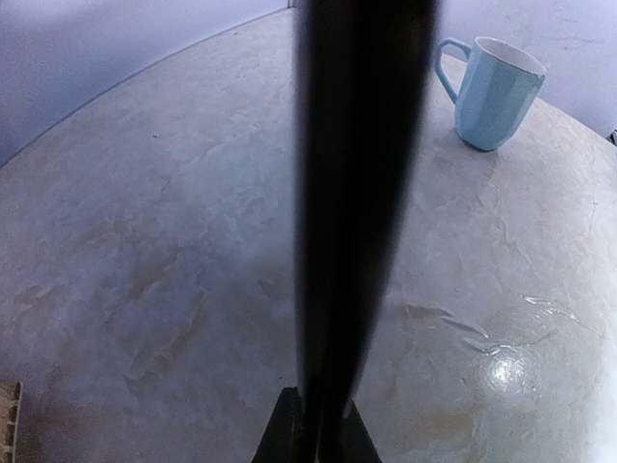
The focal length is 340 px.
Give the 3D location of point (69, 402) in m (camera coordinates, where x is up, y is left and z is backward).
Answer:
(-0.108, 0.152, -0.161)

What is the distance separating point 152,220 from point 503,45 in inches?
15.43

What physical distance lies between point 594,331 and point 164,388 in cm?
33.2

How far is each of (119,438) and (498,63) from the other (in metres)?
0.409

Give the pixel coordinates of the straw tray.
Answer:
[8,420]

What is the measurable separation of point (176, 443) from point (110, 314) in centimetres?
9.8

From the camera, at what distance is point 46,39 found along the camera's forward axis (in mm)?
282

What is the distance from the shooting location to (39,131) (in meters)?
0.340

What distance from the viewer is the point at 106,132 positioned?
32.1 cm

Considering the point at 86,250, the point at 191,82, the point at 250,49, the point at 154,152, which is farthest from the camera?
the point at 250,49

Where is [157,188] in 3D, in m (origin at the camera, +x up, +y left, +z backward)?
(0.037, 0.130, -0.274)

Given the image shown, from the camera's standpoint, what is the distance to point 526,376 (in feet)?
0.629

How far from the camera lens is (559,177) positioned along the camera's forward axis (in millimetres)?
333

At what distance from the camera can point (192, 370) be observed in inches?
7.36

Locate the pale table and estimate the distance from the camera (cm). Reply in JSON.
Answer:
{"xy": [145, 242], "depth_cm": 24.0}

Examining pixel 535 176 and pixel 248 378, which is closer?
pixel 248 378

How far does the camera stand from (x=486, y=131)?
31.7 cm

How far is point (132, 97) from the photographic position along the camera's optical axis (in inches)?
14.40

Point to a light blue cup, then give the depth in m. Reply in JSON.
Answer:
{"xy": [492, 90], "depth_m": 0.278}

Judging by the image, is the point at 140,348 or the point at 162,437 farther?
the point at 140,348
